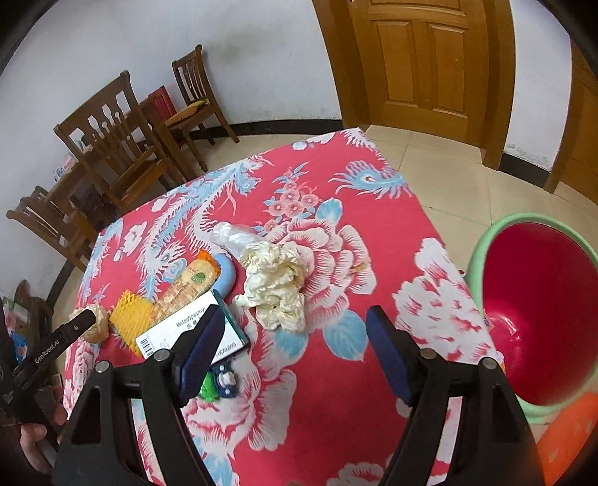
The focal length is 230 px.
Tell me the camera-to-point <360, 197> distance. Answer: 0.234 metres
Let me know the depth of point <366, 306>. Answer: 0.165 metres
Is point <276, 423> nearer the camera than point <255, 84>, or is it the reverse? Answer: point <276, 423>
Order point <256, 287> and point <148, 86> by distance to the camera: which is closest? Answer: point <256, 287>
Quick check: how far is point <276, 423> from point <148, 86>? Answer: 2.714 metres
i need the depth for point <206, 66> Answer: 1.261 metres
